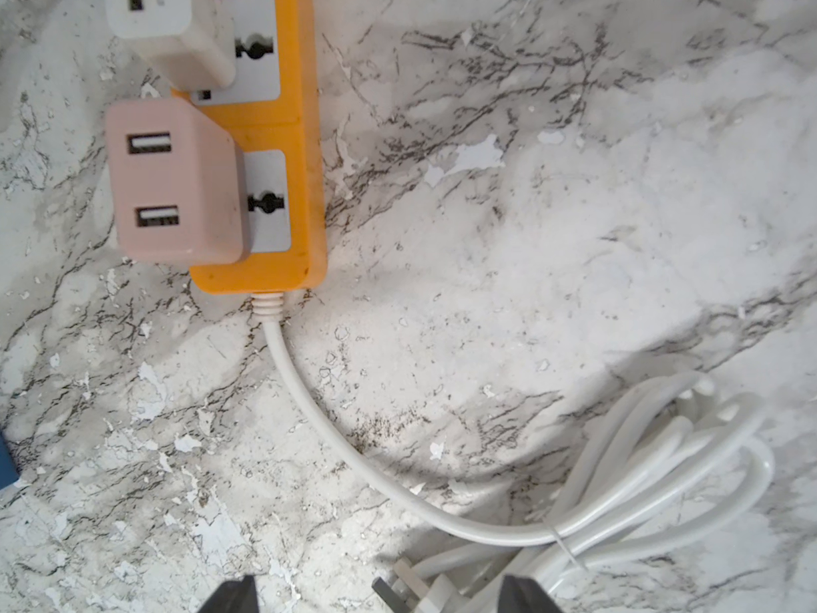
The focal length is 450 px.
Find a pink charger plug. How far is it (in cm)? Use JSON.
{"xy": [171, 179], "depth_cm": 12.5}
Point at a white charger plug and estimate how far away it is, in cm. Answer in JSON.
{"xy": [165, 19], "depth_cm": 12.7}
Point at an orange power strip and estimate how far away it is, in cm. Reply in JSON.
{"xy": [303, 130], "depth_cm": 16.3}
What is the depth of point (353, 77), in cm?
18.6
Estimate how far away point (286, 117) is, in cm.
16.0
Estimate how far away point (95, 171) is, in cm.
20.2
